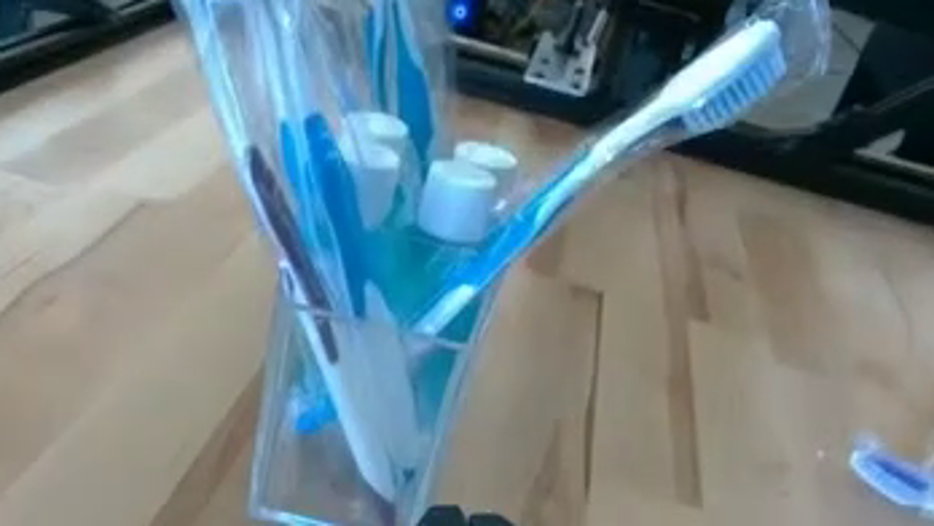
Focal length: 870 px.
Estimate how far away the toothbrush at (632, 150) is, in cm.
23.8
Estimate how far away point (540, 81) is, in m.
0.680
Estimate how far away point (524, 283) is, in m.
0.456
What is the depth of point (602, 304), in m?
0.454
